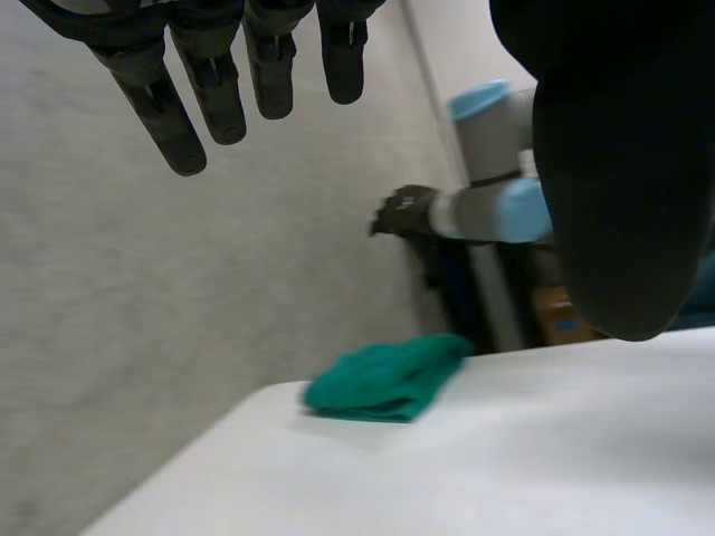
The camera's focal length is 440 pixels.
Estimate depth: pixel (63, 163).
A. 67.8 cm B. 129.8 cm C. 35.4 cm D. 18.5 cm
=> A
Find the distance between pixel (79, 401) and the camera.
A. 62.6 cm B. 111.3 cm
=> A
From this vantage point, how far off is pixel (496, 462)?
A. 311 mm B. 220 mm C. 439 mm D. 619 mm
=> C
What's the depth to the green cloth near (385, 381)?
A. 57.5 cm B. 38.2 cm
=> A
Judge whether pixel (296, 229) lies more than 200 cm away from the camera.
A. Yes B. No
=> B
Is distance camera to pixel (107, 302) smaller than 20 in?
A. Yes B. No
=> B
